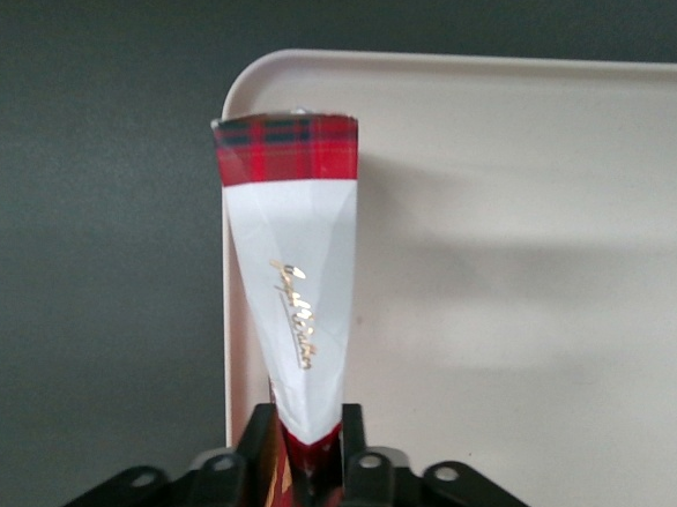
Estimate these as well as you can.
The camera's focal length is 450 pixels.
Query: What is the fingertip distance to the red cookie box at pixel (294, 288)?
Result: 6.4 cm
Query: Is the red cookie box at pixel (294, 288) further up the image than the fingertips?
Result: yes
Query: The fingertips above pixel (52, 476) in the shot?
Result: yes
